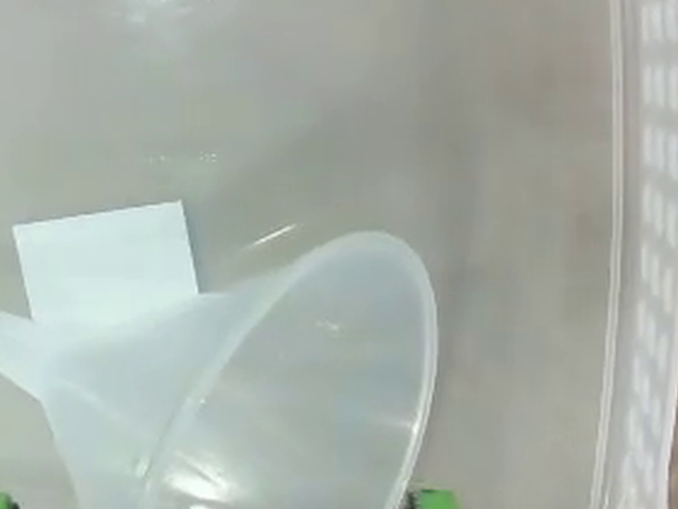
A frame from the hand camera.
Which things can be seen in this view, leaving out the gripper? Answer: A funnel, a white square, and a plastic bin
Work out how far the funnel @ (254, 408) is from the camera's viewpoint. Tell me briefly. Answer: It's 22.0 centimetres away.
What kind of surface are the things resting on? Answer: The smooth, greyish bottom of a plastic bin
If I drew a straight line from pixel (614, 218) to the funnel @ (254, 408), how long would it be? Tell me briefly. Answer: Close to 10.0 centimetres.
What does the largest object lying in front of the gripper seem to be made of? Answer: It seems to be made of translucent plastic.
